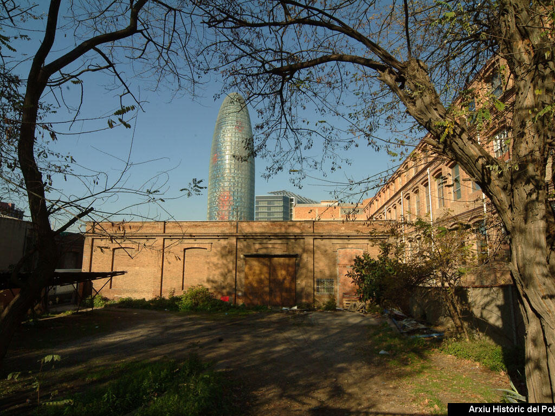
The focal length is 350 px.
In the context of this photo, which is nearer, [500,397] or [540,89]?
[540,89]

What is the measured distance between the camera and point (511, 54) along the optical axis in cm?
414

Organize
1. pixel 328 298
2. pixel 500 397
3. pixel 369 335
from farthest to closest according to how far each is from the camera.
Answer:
pixel 328 298 → pixel 369 335 → pixel 500 397

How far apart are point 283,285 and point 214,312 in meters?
4.32

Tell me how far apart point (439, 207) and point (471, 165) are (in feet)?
56.0

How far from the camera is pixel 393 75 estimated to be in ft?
16.7

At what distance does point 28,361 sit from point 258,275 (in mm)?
13435

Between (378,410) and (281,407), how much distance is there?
1.51 m

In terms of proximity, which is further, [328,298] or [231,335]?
[328,298]

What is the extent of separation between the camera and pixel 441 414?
514 cm

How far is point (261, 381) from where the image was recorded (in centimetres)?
689

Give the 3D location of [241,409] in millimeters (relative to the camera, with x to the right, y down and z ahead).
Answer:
(-553, 3139, 5359)

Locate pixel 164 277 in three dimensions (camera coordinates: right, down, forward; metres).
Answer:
(-7.04, 4.31, 21.39)

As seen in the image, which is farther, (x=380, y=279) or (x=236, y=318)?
(x=236, y=318)

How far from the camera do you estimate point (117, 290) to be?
21746mm

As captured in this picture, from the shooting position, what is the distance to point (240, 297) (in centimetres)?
2083

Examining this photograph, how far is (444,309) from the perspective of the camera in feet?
38.5

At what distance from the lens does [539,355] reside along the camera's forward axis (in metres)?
3.57

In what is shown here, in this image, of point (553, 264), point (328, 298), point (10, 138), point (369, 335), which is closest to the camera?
point (553, 264)

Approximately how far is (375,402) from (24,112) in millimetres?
6625

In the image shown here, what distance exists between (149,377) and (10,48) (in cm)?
543

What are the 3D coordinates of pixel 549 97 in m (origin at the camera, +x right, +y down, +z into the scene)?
(3.06, -1.24, 3.94)

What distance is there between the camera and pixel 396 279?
10.6 metres
